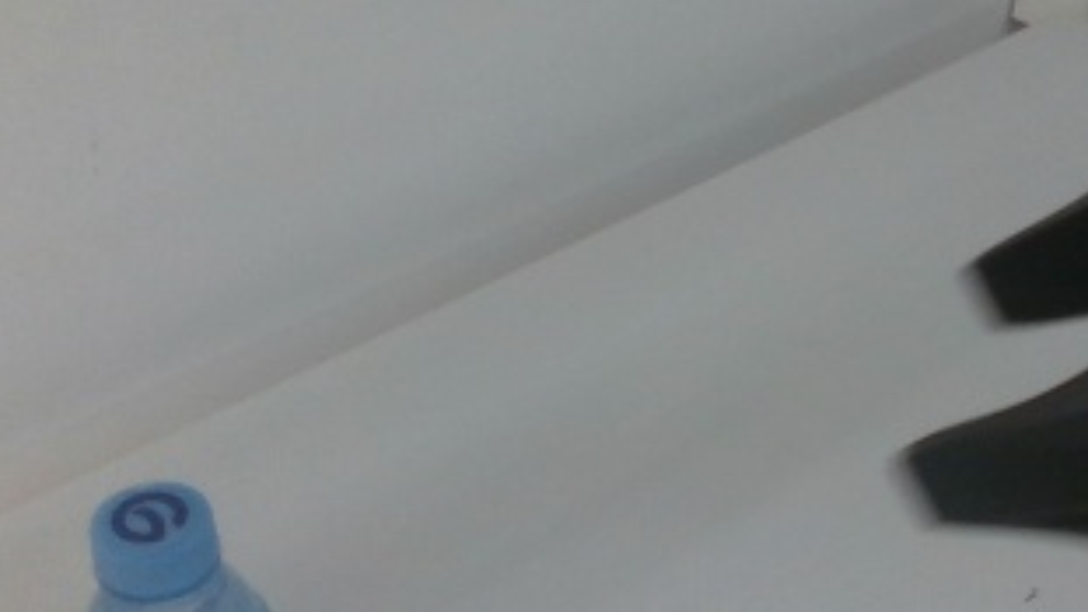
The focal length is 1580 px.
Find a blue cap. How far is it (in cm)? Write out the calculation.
Pixel: (155, 547)
Opposite edges: (143, 488), (164, 595)
Size in pixels = √((164 - 143)² + (595 - 488)²) = 109 px
True size ≈ 2.8 cm
Depth = focal length · true size / size in pixels = 1580 · 2.8 / 109 = 40.6 cm
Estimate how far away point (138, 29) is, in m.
0.631
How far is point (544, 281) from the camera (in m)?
0.762
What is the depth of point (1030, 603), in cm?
62.6
